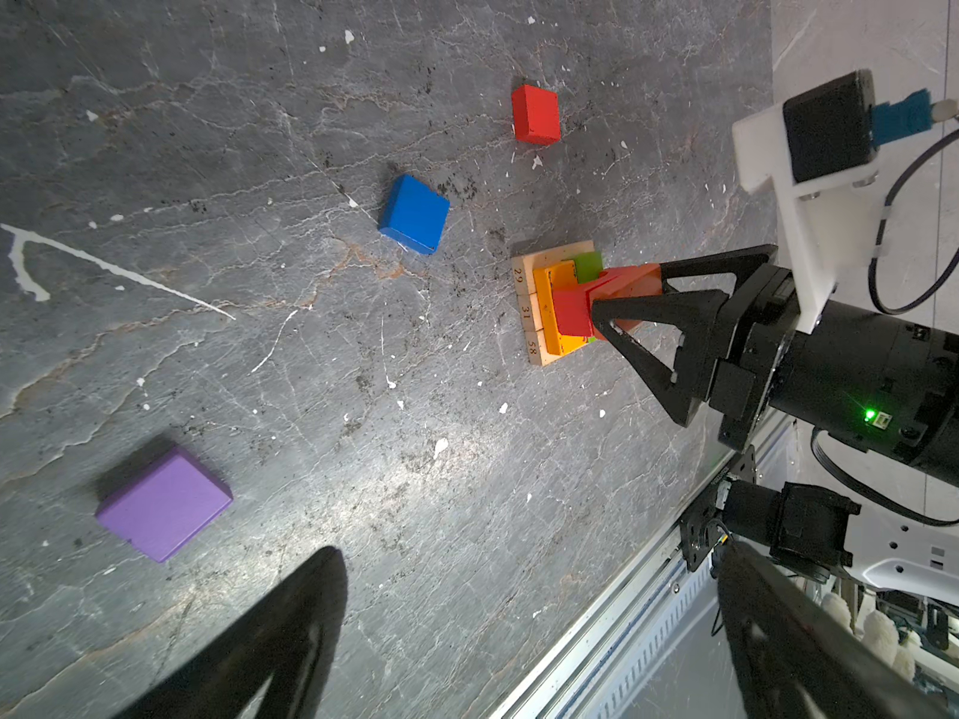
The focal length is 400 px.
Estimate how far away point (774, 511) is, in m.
0.467
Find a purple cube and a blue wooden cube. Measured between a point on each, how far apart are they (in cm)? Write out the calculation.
Purple cube: at (157, 513), depth ≈ 15.8 cm
Blue wooden cube: at (413, 218), depth ≈ 21.9 cm
Difference in the image plane ≈ 15.0 cm
Depth difference = 21.9 - 15.8 = 6.1 cm
Straight-line distance = √(difference in the image plane² + depth difference²) = √(15.0² + 6.1²) = 16.2 cm
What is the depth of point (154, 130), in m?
0.160
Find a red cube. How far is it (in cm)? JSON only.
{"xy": [533, 100], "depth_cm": 26.9}
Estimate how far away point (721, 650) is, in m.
0.558
